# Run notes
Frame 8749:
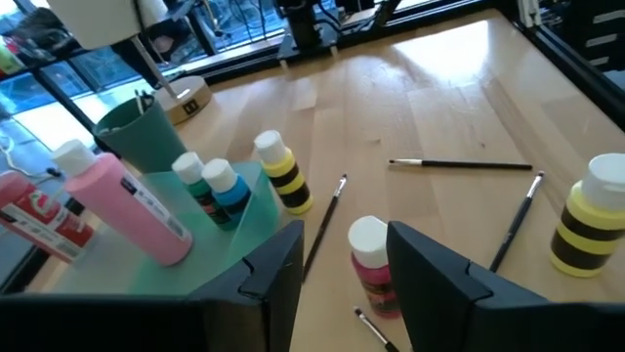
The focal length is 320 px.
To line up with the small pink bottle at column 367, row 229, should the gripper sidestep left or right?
Right.
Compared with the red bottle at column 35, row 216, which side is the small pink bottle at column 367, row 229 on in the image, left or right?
Right.
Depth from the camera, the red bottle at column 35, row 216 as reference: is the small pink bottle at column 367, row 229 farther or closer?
Closer.
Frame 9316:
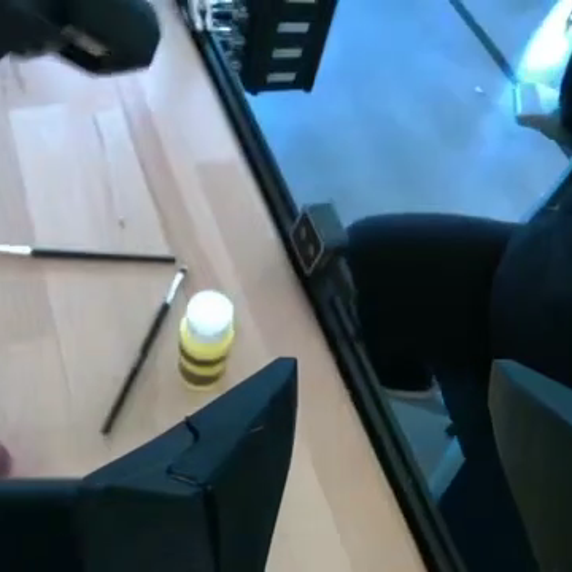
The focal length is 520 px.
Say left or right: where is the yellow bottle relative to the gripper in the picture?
Left.
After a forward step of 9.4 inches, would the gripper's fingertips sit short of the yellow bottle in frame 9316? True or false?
False.
